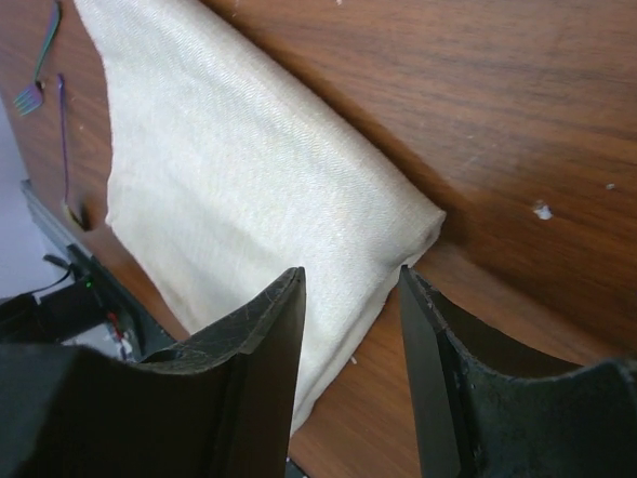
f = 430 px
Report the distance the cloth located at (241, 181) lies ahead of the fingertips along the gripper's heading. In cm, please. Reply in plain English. Moving straight along its axis, the tool tip reaches the level of the cloth located at (241, 181) after 8.8 centimeters.
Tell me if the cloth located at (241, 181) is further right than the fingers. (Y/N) N
